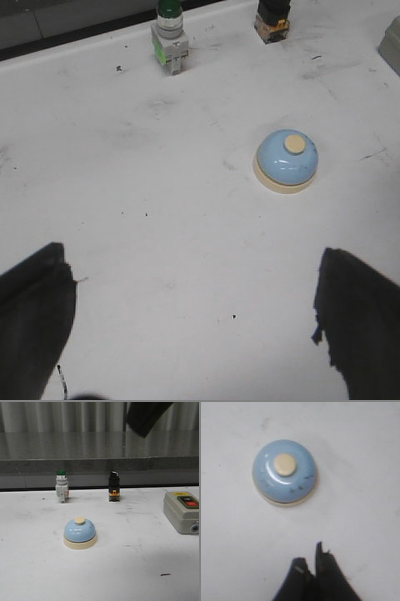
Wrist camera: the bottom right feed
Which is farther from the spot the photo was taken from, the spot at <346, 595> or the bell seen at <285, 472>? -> The bell seen at <285, 472> is further away.
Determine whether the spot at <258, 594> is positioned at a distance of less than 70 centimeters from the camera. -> Yes
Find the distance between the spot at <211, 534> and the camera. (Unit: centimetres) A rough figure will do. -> Close to 33 centimeters.
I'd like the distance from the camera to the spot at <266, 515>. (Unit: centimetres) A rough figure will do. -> 33 centimeters from the camera.
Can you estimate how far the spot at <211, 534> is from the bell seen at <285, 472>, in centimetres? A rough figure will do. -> Just about 9 centimeters.
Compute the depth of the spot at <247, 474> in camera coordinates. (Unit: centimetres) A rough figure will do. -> 34 centimeters.
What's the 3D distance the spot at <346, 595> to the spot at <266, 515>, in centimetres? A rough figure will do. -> roughly 25 centimeters
